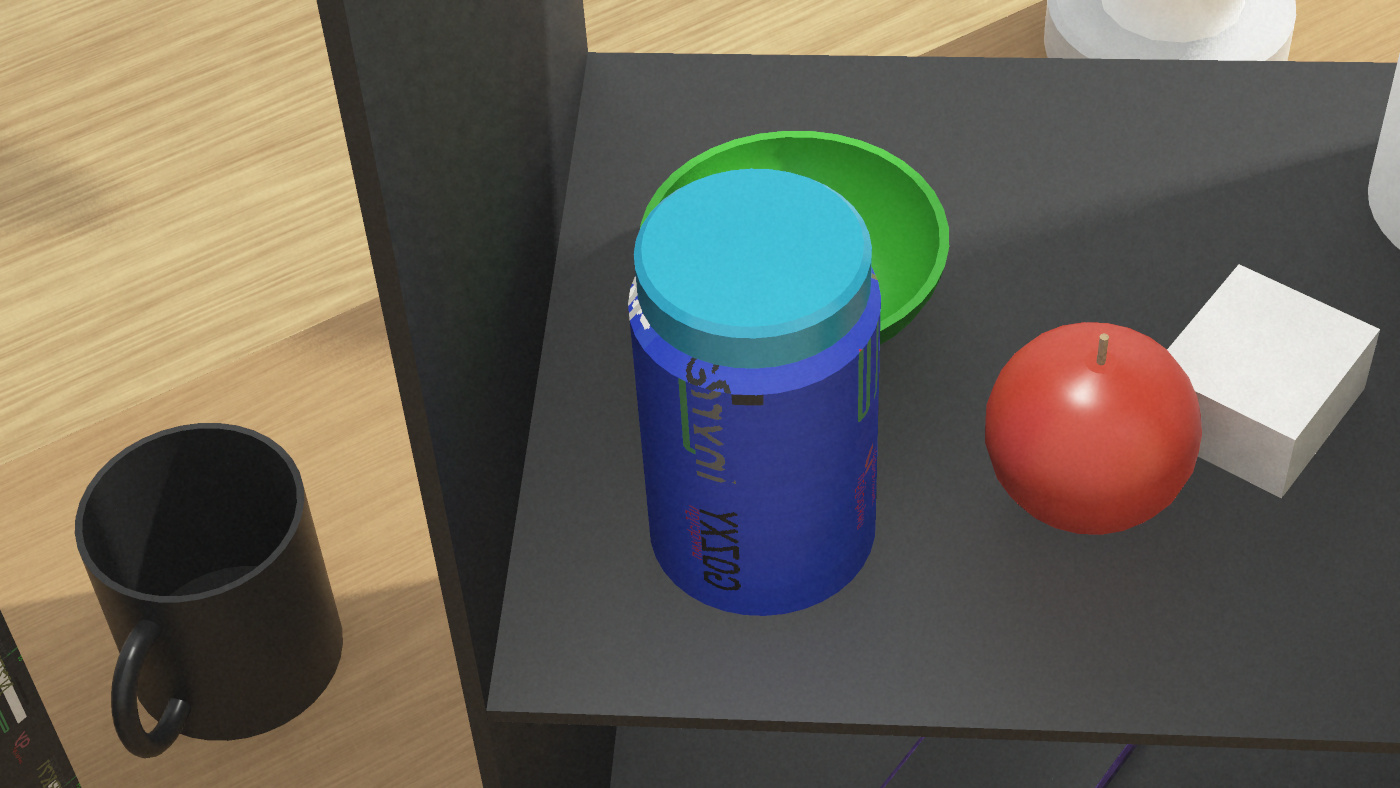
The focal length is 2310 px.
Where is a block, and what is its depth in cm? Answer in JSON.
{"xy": [1271, 376], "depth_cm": 66.7}
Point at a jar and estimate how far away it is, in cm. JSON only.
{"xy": [757, 389], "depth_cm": 57.4}
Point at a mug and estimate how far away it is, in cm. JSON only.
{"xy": [196, 542], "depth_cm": 100.6}
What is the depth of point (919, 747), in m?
0.937
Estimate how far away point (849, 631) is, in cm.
64.7
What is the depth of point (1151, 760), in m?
0.938
